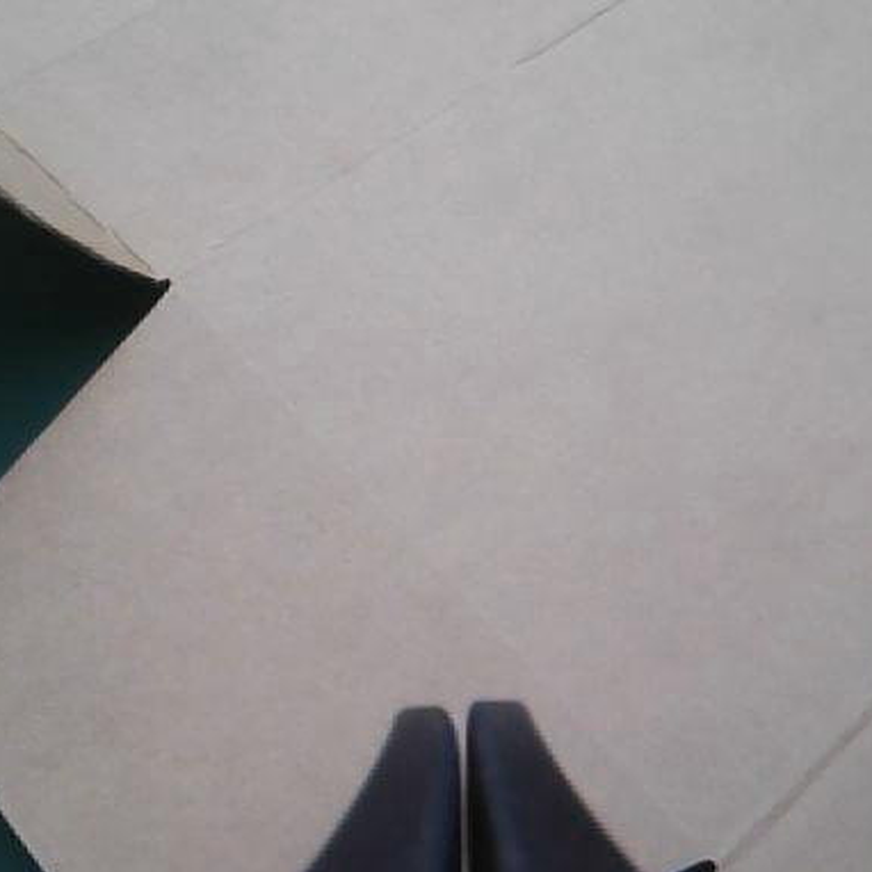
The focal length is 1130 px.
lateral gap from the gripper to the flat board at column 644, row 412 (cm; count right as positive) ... 4.8
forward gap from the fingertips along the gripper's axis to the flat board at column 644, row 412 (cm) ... 17.0
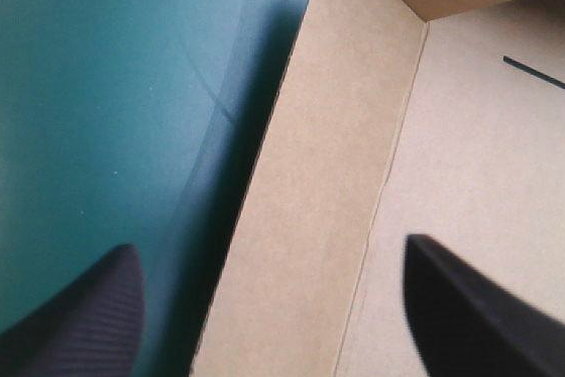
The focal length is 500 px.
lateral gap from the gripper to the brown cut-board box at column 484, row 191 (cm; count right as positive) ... 13.9
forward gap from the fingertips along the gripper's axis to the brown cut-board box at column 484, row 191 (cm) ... 18.7
